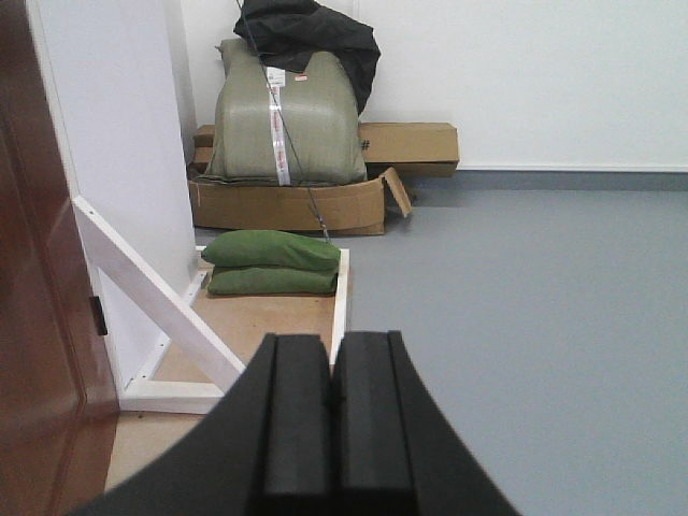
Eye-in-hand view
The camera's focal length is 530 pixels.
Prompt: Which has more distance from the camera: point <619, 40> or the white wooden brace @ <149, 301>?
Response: Point <619, 40>

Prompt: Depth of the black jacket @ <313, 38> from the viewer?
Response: 2.15 m

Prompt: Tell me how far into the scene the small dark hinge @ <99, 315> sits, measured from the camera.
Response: 1.18 m

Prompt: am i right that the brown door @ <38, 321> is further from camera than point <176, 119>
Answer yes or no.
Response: No

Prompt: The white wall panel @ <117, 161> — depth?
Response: 1.26 m

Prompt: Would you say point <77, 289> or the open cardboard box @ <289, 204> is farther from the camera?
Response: The open cardboard box @ <289, 204>

